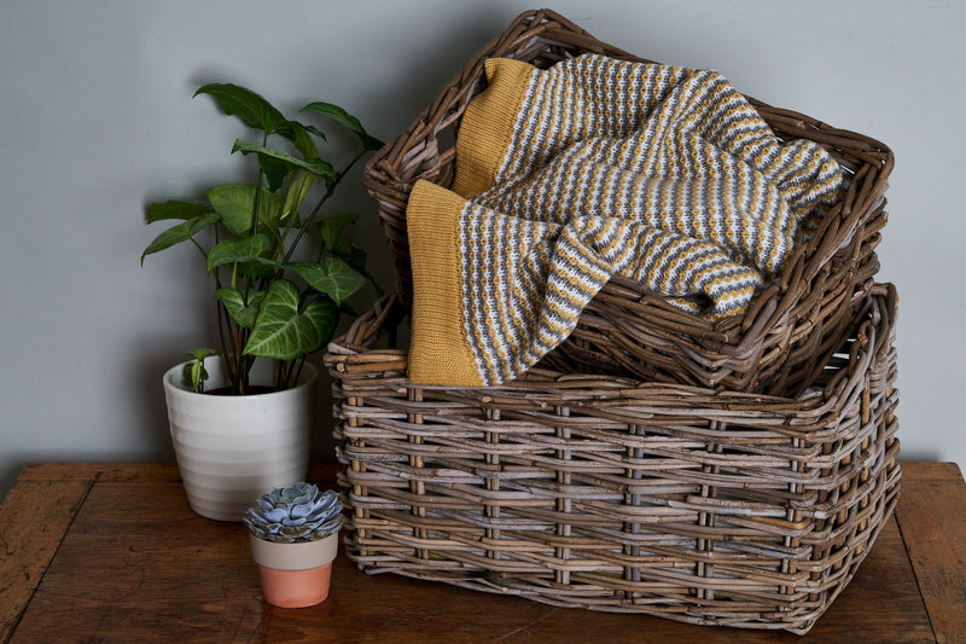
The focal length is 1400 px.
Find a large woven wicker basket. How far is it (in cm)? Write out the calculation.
Pixel: (621, 479)
Endpoints: (345, 469), (896, 493)
Size in pixels = sqrt((896 - 345)^2 + (493 - 469)^2) = 552 px
True size ≈ 45.4 cm
Depth = focal length * true size / size in pixels = 1400 * 45.4 / 552 = 115.1 cm
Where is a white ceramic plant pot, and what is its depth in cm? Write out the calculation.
Pixel: (238, 439)
Endpoints: (181, 471), (312, 395)
Size in pixels = sqrt((312 - 181)^2 + (471 - 395)^2) = 151 px
True size ≈ 14.3 cm
Depth = focal length * true size / size in pixels = 1400 * 14.3 / 151 = 132.6 cm
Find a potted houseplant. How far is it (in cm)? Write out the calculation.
Pixel: (261, 305)
Endpoints: (225, 518), (308, 105)
Size in pixels = sqrt((308 - 225)^2 + (518 - 105)^2) = 421 px
True size ≈ 40.7 cm
Depth = focal length * true size / size in pixels = 1400 * 40.7 / 421 = 135.3 cm
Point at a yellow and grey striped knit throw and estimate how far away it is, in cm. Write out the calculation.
Pixel: (599, 207)
Endpoints: (414, 276), (809, 141)
Size in pixels = sqrt((809 - 414)^2 + (276 - 141)^2) = 417 px
True size ≈ 34.8 cm
Depth = focal length * true size / size in pixels = 1400 * 34.8 / 417 = 116.8 cm
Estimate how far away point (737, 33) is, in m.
1.399
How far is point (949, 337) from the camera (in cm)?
145.9
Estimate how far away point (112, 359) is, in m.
1.538
